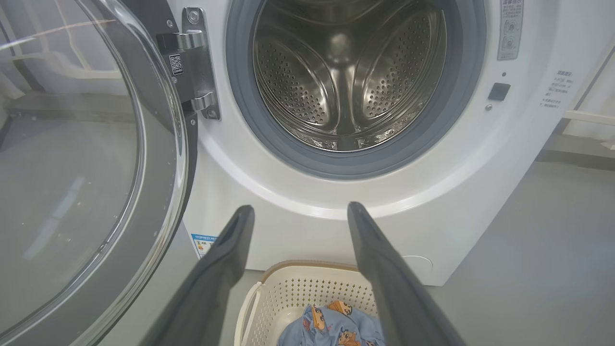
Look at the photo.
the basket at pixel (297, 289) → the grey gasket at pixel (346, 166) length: 27 cm
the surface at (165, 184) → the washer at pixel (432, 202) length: 38 cm
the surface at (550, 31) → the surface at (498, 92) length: 8 cm
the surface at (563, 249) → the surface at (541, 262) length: 12 cm
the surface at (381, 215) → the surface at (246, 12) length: 36 cm
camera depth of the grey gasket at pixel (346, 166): 39 cm
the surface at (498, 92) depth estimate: 30 cm
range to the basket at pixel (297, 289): 47 cm
